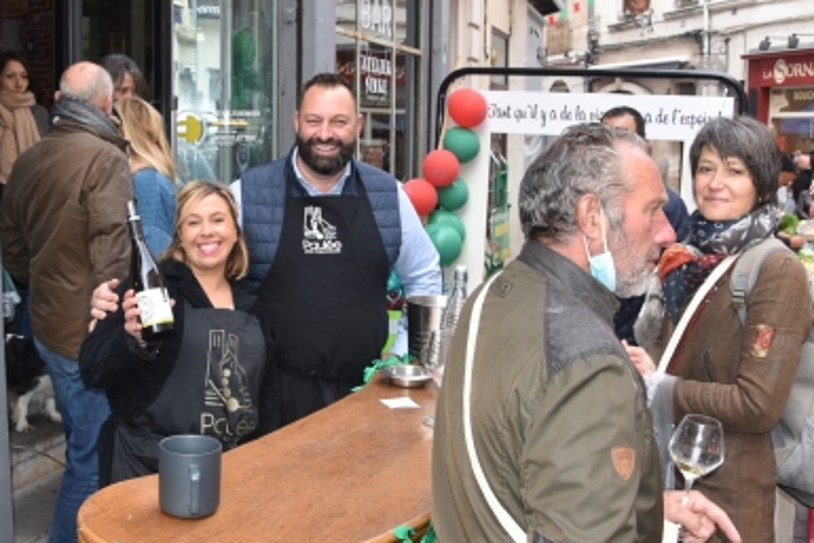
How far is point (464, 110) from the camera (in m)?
6.14
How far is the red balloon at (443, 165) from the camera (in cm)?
621.1
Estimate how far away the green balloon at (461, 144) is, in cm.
623.0
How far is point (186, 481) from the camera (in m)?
2.11
